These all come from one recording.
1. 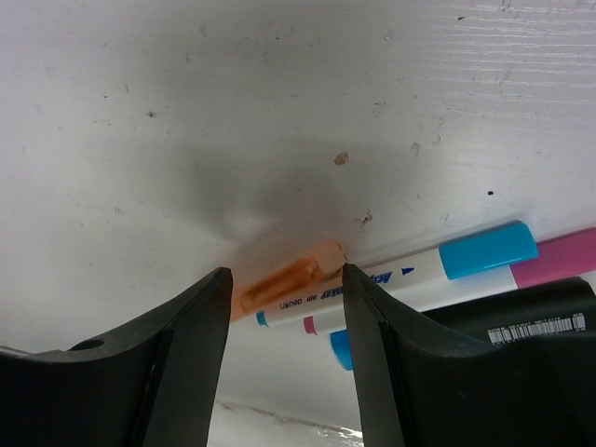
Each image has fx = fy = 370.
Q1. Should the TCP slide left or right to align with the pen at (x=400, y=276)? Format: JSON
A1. {"value": "right"}

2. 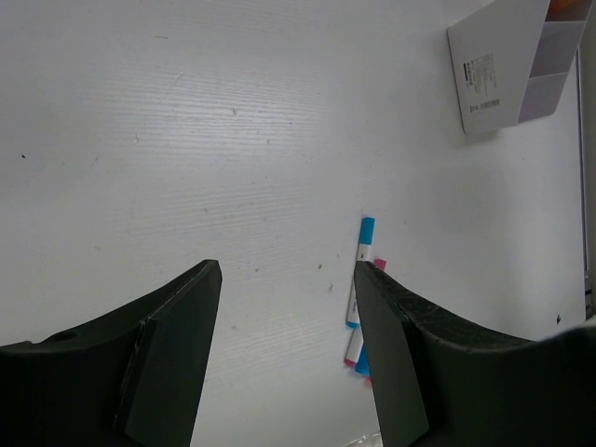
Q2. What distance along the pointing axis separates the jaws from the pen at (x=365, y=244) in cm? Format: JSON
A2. {"value_cm": 15.7}

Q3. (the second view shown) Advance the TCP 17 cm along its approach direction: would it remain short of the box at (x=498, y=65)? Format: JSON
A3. {"value": true}

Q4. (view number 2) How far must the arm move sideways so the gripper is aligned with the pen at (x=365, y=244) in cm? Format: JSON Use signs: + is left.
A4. {"left_cm": -7.8}

